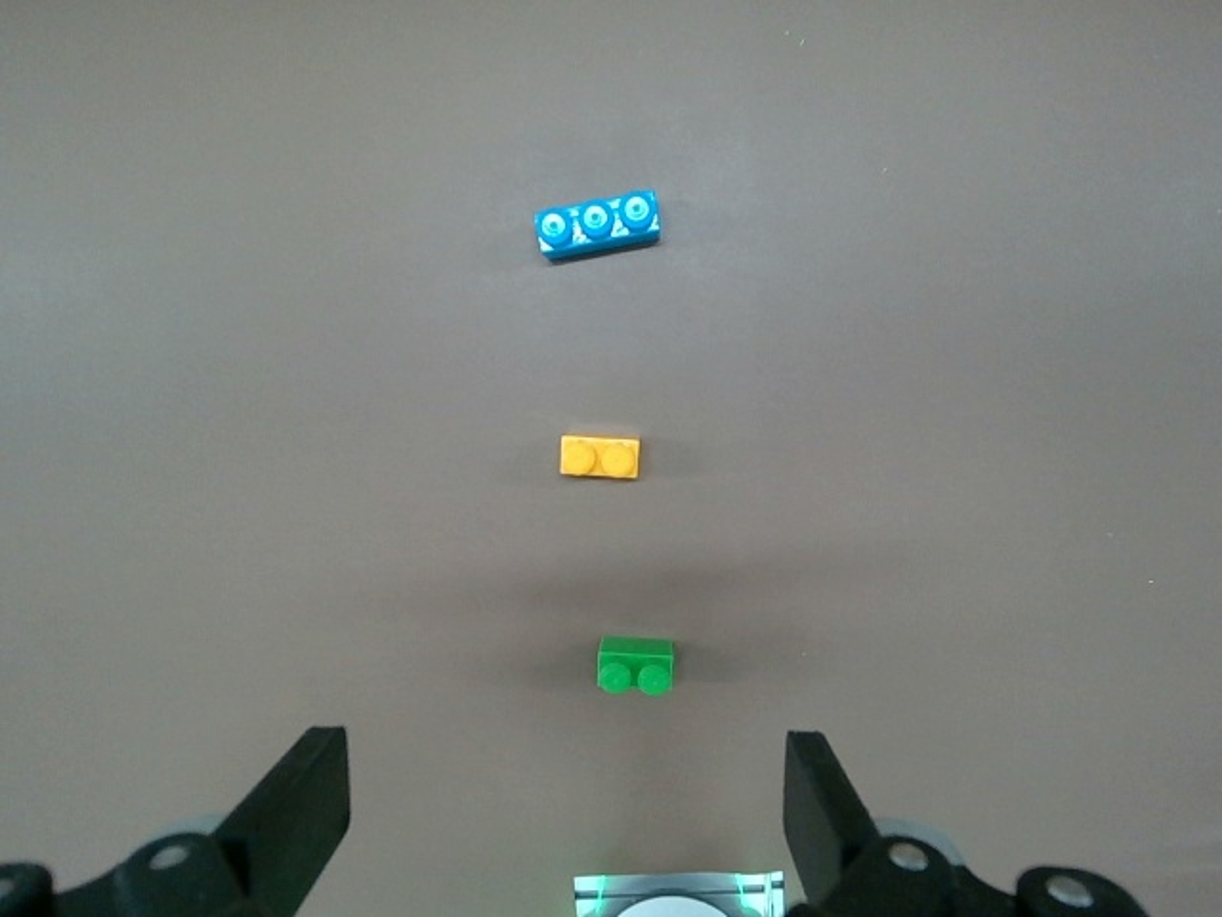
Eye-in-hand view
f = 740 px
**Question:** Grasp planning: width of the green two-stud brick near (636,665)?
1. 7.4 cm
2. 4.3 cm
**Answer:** 2.

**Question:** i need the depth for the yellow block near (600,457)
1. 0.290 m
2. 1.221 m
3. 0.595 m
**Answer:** 3.

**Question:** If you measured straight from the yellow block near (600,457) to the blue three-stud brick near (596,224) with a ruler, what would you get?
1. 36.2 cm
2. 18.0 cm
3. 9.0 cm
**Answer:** 2.

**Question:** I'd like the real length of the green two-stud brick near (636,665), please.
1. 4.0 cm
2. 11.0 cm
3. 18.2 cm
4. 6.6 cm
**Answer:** 4.

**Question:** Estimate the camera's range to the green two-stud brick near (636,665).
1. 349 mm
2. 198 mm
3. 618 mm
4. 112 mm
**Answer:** 3.

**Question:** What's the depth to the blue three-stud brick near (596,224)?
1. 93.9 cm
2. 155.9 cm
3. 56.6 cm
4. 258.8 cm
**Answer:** 3.

